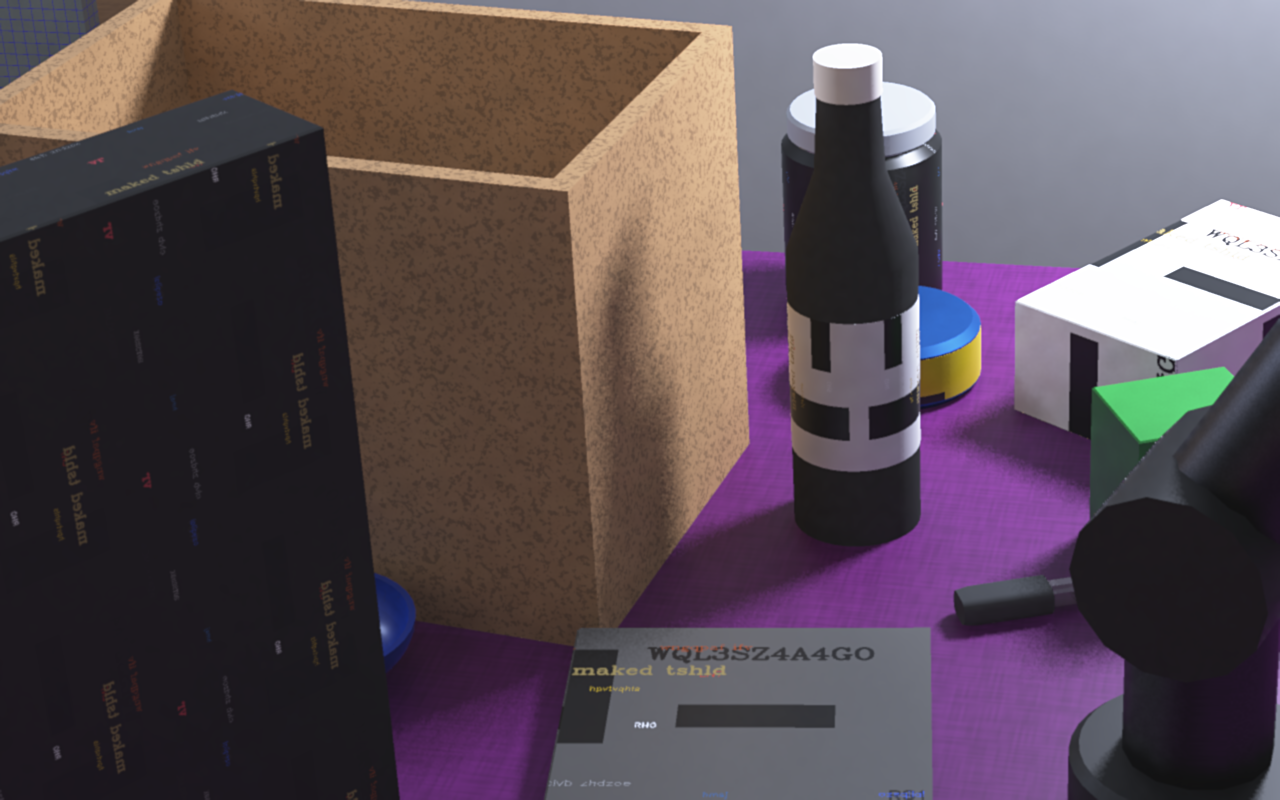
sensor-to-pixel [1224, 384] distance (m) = 1.27
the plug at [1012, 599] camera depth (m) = 1.23
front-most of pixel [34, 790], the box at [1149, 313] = pixel [34, 790]
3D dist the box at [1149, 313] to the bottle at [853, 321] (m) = 0.19
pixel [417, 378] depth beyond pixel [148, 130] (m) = 0.24
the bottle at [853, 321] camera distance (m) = 1.25
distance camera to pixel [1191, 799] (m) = 1.06
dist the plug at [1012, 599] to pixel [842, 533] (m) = 0.10
